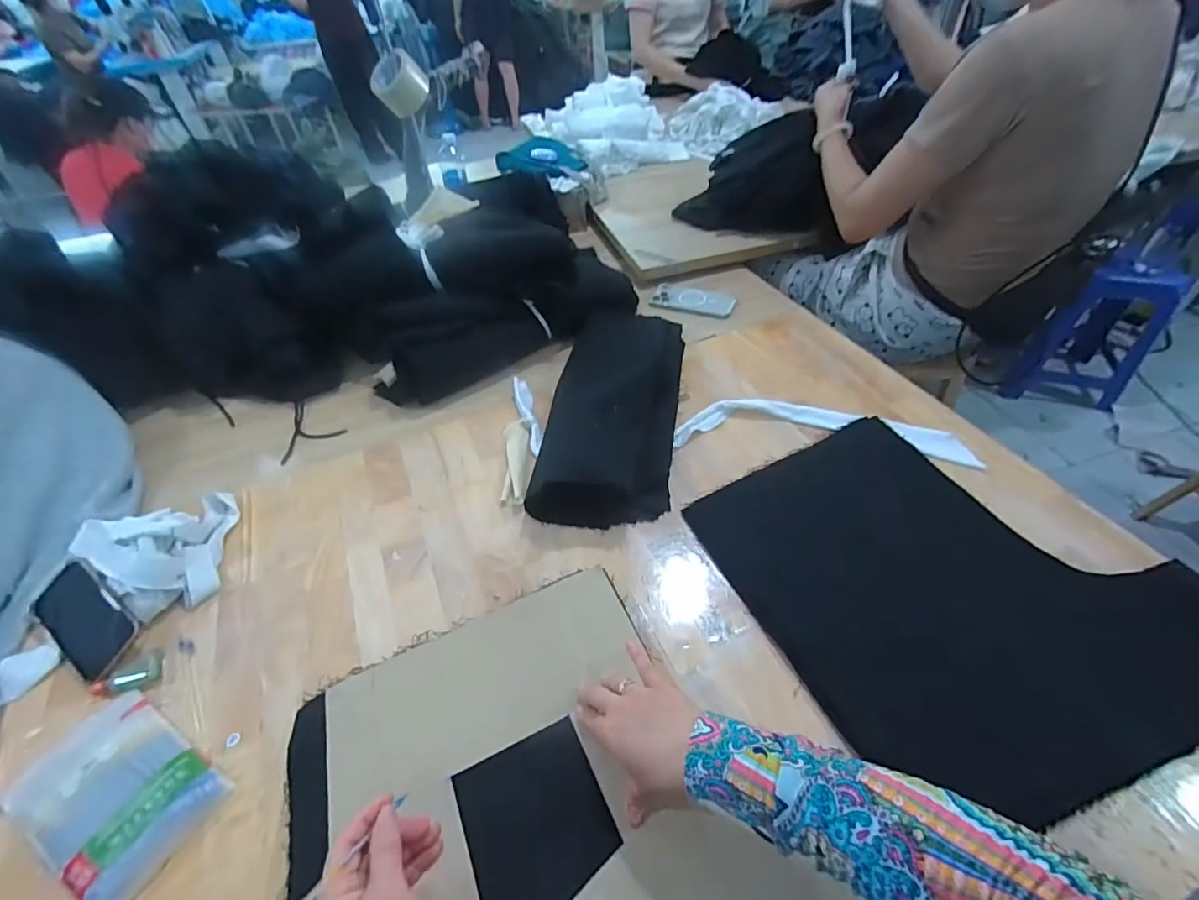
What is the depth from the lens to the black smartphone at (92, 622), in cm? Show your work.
Edges: (50, 583), (118, 661)
True size across the line of sight: about 11.5 cm
Apparent size = sqrt((118 - 50)^2 + (661 - 583)^2) = 103 px
Focal length: about 510 px
Distance = focal length * true size / apparent size = 510 * 11.5 / 103 = 56.9 cm
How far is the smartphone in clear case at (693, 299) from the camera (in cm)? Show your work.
Edges: (653, 293), (734, 308)
True size across the line of sight: about 16.3 cm
Apparent size = sqrt((734 - 653)^2 + (308 - 293)^2) = 82 px
Distance = focal length * true size / apparent size = 510 * 16.3 / 82 = 101.4 cm
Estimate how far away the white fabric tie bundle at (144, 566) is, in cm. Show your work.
Edges: (69, 551), (240, 513)
True size across the line of sight: about 21.5 cm
Apparent size = sqrt((240 - 69)^2 + (551 - 513)^2) = 175 px
Distance = focal length * true size / apparent size = 510 * 21.5 / 175 = 62.7 cm
